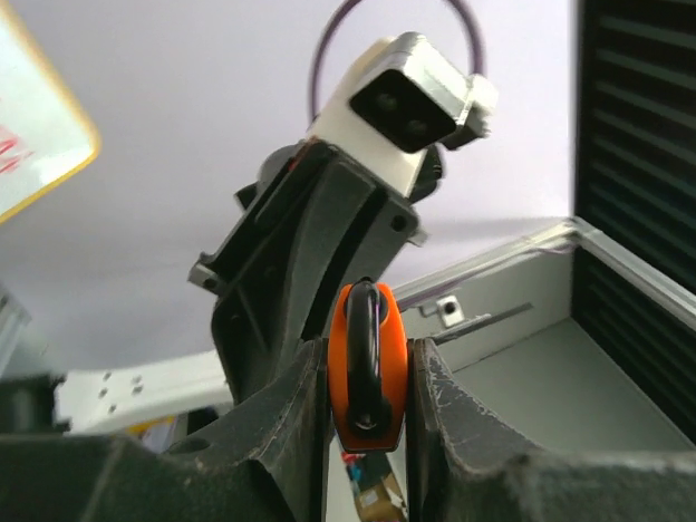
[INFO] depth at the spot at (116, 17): 0.585 m
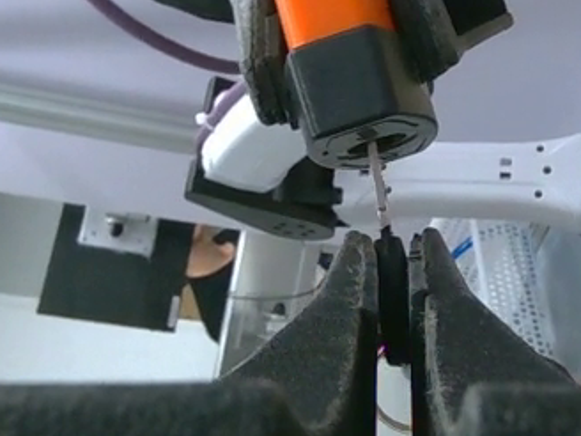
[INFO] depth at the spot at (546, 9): 0.759 m
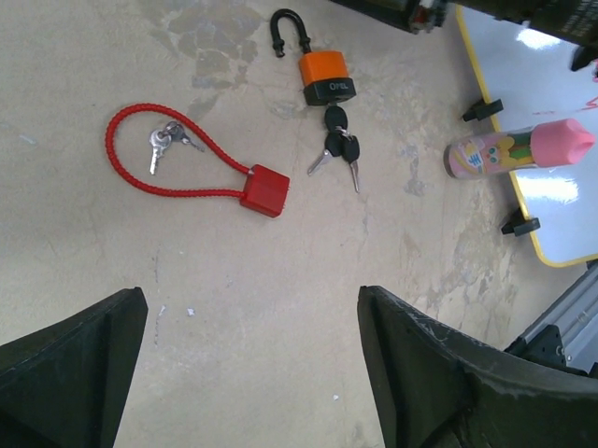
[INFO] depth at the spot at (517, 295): 0.548 m
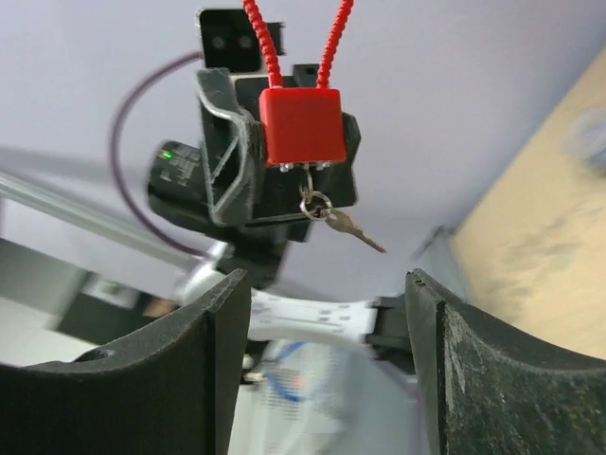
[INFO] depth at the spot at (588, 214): 0.453 m
